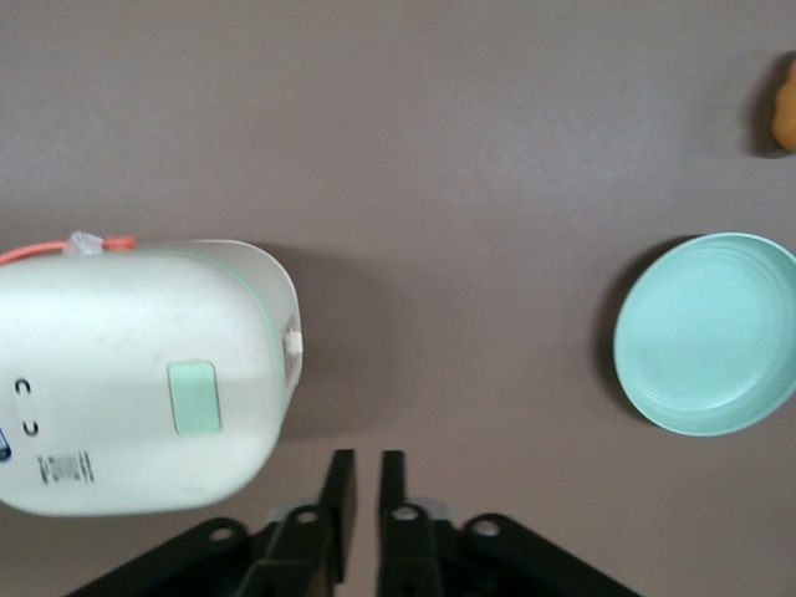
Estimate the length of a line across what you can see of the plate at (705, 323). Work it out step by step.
Actual size ≈ 19.7 cm
Opposite edges: (704, 236), (704, 434)
Size in pixels = 434 - 236 = 198 px
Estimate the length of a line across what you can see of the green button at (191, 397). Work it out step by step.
Actual size ≈ 2.5 cm
Opposite edges: (172, 400), (217, 395)
Size in pixels = √((217 - 172)² + (400 - 395)²) = 45 px
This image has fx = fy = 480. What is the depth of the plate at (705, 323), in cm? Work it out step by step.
Distance from the camera = focal length · actual size / size in pixels = 480 · 19.7 / 198 = 47.8 cm
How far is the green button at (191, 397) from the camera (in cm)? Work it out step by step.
Distance from the camera = focal length · actual size / size in pixels = 480 · 2.5 / 45 = 26.7 cm
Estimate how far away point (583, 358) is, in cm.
47.0
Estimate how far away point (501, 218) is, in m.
0.440
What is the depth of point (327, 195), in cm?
42.9
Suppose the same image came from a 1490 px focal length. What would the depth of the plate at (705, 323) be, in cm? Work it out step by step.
Distance from the camera = focal length · actual size / size in pixels = 1490 · 19.7 / 198 = 148.2 cm
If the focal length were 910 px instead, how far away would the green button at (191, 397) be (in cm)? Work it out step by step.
Distance from the camera = focal length · actual size / size in pixels = 910 · 2.5 / 45 = 50.6 cm
